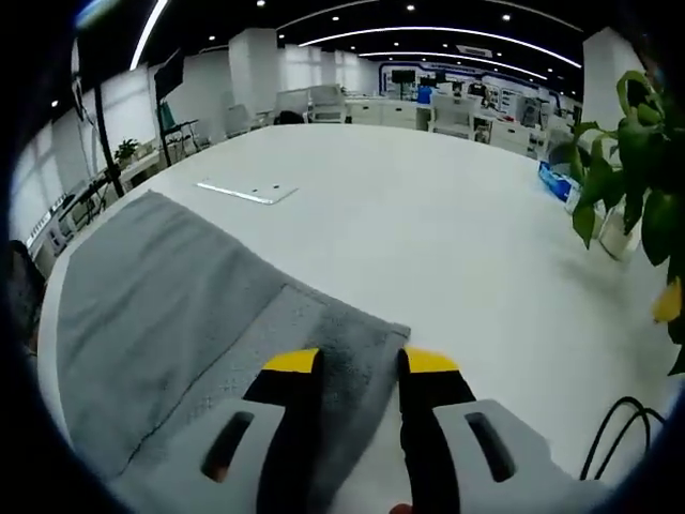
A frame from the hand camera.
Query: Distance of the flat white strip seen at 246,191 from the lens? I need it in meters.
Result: 0.328 meters
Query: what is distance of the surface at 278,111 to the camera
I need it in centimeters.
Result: 232.1 centimeters
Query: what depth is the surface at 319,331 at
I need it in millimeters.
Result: 143 millimeters
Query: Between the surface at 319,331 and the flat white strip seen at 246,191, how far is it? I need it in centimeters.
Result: 28.0 centimeters
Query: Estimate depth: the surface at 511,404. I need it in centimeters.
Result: 9.0 centimeters
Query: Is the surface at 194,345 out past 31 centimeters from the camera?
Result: no
